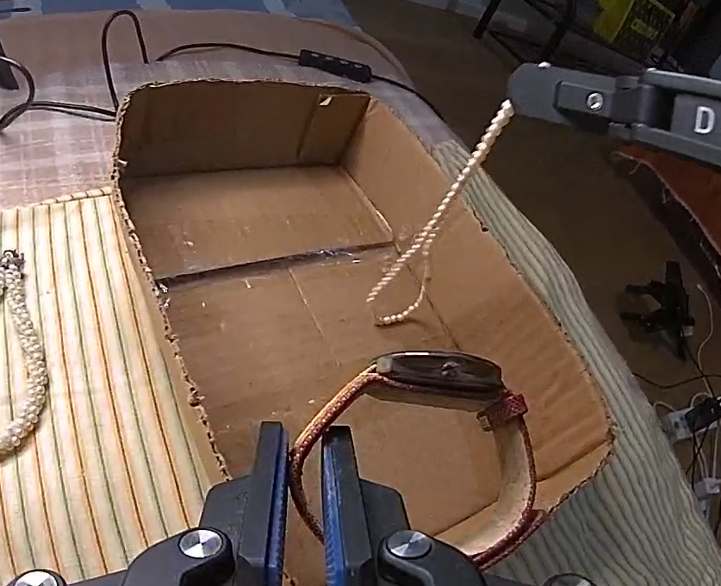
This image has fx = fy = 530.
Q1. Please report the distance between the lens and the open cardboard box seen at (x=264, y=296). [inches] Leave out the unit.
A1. 10.5

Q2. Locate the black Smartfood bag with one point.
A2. Can't see any black Smartfood bag.

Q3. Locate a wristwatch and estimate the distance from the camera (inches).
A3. (x=441, y=370), 4.7 inches

